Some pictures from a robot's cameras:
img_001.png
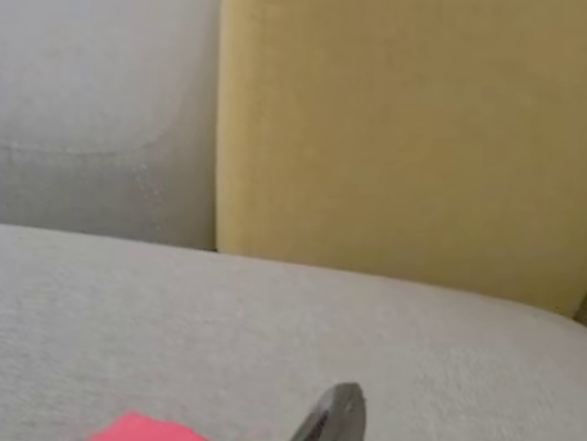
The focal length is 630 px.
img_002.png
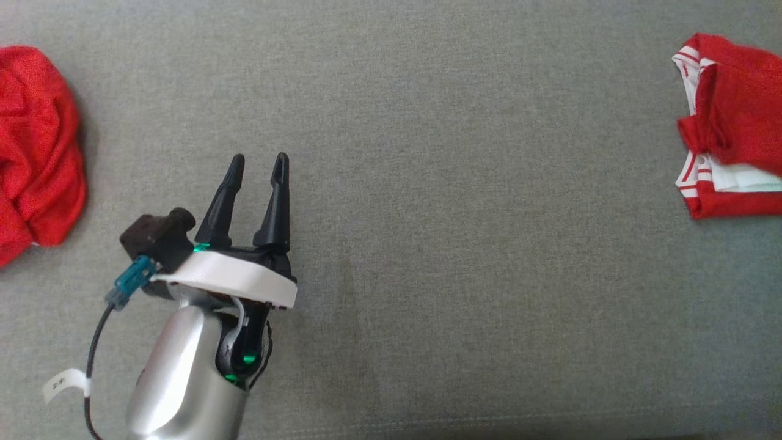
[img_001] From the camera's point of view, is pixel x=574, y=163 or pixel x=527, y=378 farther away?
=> pixel x=574, y=163
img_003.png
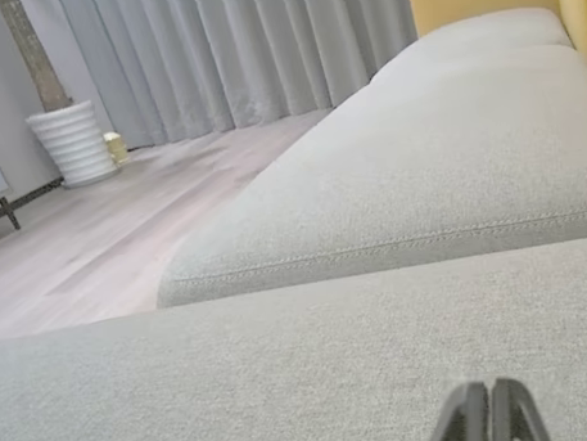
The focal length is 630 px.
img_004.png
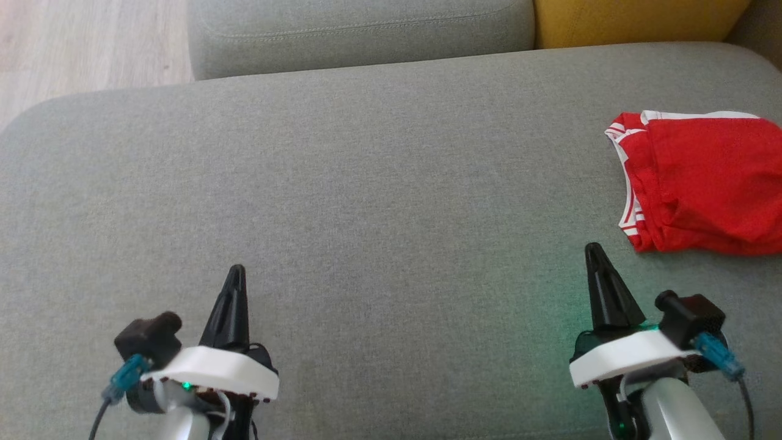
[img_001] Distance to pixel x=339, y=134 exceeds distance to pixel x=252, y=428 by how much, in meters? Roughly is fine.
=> 0.14
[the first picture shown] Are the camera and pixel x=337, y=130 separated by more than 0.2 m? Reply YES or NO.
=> YES
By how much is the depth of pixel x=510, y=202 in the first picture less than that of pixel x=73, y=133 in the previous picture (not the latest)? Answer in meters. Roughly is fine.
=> 3.24
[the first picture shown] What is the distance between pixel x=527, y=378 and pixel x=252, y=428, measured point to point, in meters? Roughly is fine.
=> 0.16
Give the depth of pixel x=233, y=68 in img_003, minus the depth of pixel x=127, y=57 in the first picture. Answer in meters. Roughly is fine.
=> 3.47
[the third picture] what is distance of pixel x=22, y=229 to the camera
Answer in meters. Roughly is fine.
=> 3.04
